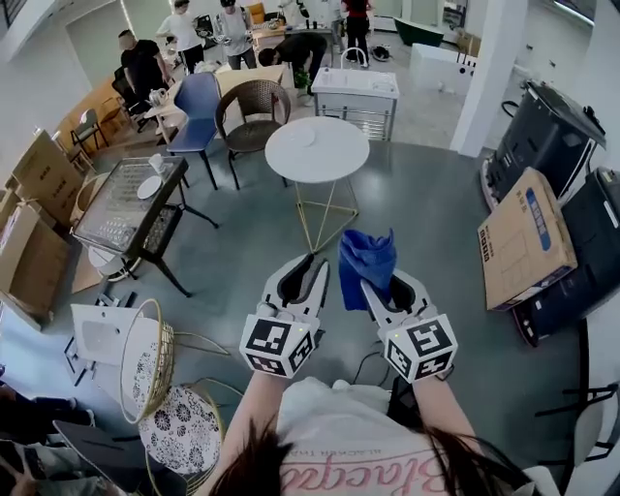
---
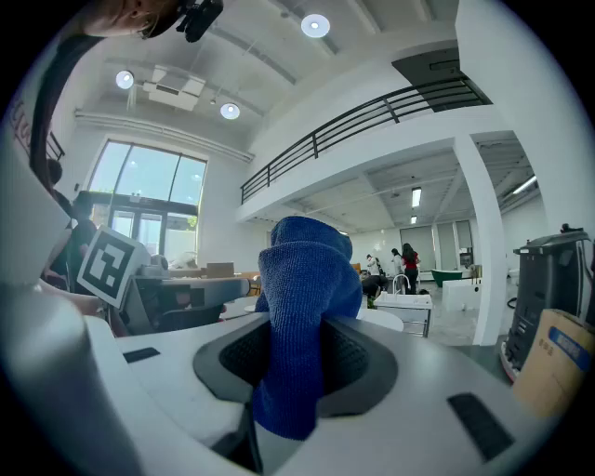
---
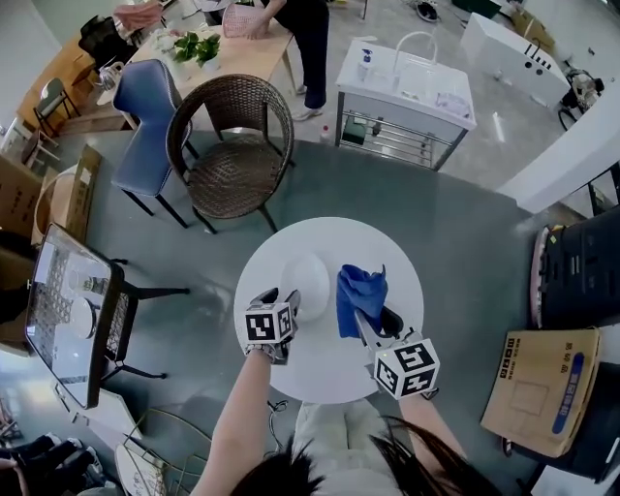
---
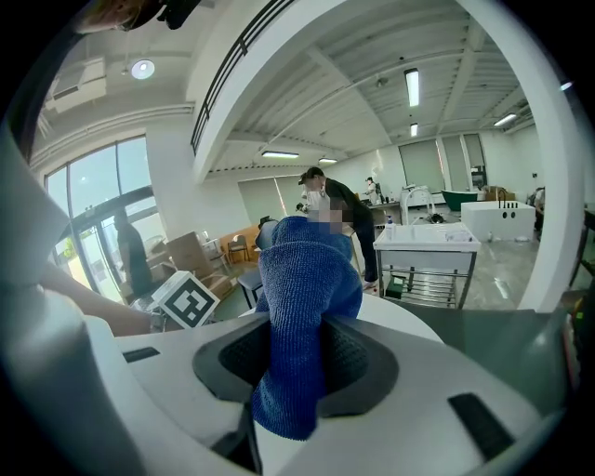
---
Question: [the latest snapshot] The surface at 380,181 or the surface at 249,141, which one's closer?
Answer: surface at 249,141

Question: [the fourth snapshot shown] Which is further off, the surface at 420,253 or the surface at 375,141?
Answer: surface at 375,141

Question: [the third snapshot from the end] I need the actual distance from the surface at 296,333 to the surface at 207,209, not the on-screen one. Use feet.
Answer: 15.4

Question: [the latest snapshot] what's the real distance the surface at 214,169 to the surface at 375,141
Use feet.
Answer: 17.4

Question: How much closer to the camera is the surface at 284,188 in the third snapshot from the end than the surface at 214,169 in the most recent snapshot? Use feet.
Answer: 1.9

